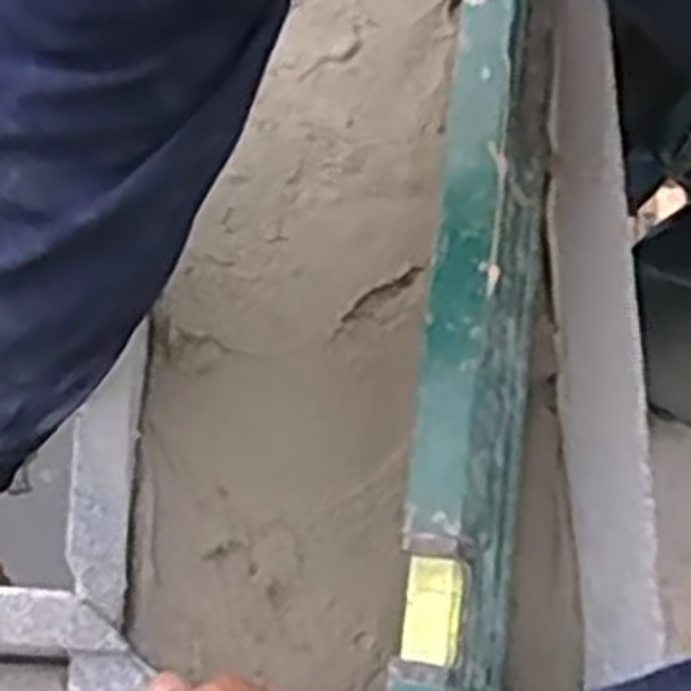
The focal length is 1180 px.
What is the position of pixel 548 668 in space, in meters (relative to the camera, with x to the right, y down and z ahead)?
(0.073, 0.119, 0.452)

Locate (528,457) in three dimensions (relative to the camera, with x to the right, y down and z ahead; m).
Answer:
(0.069, 0.043, 0.475)

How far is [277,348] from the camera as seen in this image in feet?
1.591

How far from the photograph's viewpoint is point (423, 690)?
39.2cm

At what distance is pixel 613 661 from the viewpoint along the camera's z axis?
0.442 meters

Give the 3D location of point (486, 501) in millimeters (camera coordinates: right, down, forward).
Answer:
(48, 55, 429)

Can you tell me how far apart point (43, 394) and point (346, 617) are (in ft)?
0.473

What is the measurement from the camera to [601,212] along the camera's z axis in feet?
1.606

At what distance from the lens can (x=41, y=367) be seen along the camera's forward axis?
413 mm

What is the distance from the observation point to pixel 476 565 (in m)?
0.418

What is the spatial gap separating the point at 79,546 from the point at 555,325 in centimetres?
21.2

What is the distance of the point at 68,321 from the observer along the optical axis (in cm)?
39.9

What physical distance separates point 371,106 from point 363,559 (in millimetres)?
198

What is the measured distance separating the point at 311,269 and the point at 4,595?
0.185m

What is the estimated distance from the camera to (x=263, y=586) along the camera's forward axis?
1.497 ft

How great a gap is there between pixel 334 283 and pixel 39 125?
17.8cm

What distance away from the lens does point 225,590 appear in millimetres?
454
